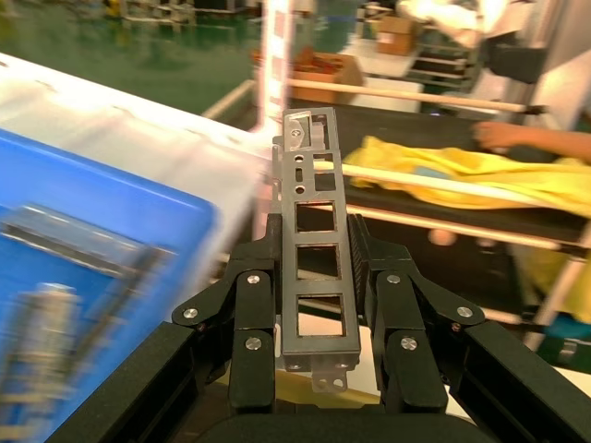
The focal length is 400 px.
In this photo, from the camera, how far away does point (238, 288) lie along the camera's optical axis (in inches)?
4.64

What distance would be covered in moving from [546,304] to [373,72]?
103.79 inches

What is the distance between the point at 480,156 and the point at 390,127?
411 mm

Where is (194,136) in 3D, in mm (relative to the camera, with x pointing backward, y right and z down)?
(-552, -139, -117)

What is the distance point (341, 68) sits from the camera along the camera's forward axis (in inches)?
67.75

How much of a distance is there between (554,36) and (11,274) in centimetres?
213.4

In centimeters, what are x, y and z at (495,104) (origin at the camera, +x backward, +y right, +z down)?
(-152.0, 75.4, -44.1)

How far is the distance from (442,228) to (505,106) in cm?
78.1

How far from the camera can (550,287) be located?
3.856 ft

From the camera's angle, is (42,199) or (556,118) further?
(556,118)

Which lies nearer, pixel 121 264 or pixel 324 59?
pixel 121 264

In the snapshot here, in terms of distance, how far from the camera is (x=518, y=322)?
123.5cm

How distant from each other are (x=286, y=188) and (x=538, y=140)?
1250mm

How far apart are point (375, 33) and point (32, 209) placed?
166.65 inches

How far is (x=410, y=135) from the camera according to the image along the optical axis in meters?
1.39

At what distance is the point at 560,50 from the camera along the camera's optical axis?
1.75m

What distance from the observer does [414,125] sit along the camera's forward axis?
1472 mm

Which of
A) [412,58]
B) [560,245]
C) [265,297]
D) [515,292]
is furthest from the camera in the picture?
[412,58]

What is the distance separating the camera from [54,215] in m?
0.33

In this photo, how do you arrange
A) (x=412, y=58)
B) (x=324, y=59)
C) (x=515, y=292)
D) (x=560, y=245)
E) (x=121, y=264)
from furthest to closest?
(x=412, y=58) > (x=324, y=59) > (x=515, y=292) > (x=560, y=245) > (x=121, y=264)

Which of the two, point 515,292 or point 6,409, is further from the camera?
point 515,292

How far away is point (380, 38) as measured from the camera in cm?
360.9

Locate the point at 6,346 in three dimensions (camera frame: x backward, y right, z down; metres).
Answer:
(-0.235, -0.172, 0.075)
